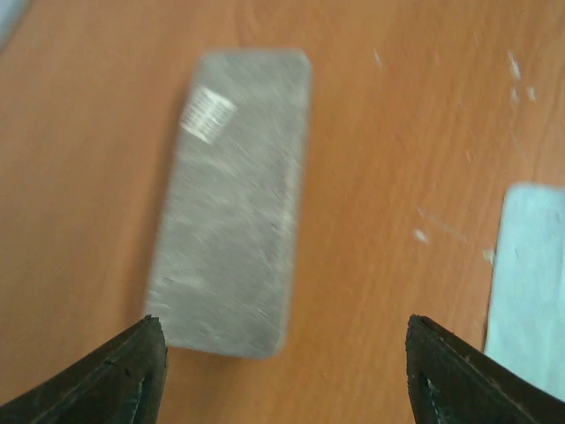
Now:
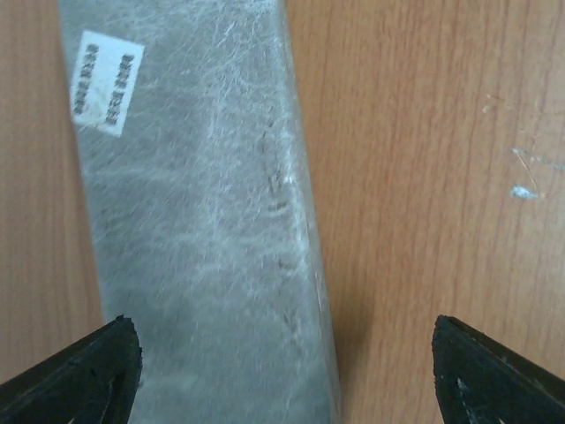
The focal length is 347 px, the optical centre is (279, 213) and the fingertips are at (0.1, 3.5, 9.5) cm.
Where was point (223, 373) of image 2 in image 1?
[221, 281]
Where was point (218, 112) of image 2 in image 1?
[262, 143]
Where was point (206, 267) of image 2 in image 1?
[231, 218]
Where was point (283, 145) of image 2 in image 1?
[290, 165]
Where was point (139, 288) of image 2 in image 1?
[189, 223]
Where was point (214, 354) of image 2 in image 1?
[219, 269]
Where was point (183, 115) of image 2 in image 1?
[244, 140]
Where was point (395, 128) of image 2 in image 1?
[354, 182]
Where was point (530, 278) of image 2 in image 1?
[417, 287]
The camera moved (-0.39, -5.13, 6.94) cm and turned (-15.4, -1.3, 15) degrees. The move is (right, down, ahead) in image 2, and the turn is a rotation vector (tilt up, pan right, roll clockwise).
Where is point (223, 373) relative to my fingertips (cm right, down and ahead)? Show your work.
Same point in image 1: (221, 281)
Lens distortion: small
Without the rotation = (221, 281) rotated by (15.4, 1.3, -15) degrees = (237, 199)
Shift in y = 199 − 373 = -174 px
Pixels from centre = 199 − 213 = -14 px
Depth = (focal length × move down − pixels from centre × move ahead) ÷ shift = (347 × (-5.13) − (-14) × 6.94) ÷ (-174) = (-1780.11 − (-97.16)) ÷ (-174) = -1682.95 ÷ (-174) = 9.7 cm
Right of the camera = (x − centre x) × depth ÷ focal length = (223 − 279) × 9.7 ÷ 347 = -1.6 cm
Down from the camera = (y − centre y) × depth ÷ focal length = (373 − 213) × 9.7 ÷ 347 = 4.5 cm
Offset = (right, down, depth) − fingertips = (-1.6, 4.5, 9.7) − (0.1, 3.5, 9.5) = (-1.7, 1.0, 0.2) cm
Between the fingers? yes
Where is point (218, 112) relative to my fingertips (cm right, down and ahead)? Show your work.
Same point in image 1: (262, 143)
Lens distortion: small
Without the rotation = (262, 143) rotated by (15.4, 1.3, -15) degrees = (236, 46)
Shift in y = 46 − 112 = -66 px
Pixels from centre = 46 − 213 = -167 px
Depth = (focal length × move down − pixels from centre × move ahead) ÷ shift = (347 × (-5.13) − (-167) × 6.94) ÷ (-66) = (-1780.11 − (-1158.98)) ÷ (-66) = -621.13 ÷ (-66) = 9.4 cm
Right of the camera = (x − centre x) × depth ÷ focal length = (218 − 279) × 9.4 ÷ 347 = -1.7 cm
Down from the camera = (y − centre y) × depth ÷ focal length = (112 − 213) × 9.4 ÷ 347 = -2.7 cm
Offset = (right, down, depth) − fingertips = (-1.7, -2.7, 9.4) − (0.1, 3.5, 9.5) = (-1.8, -6.2, -0.1) cm
Between the fingers? no
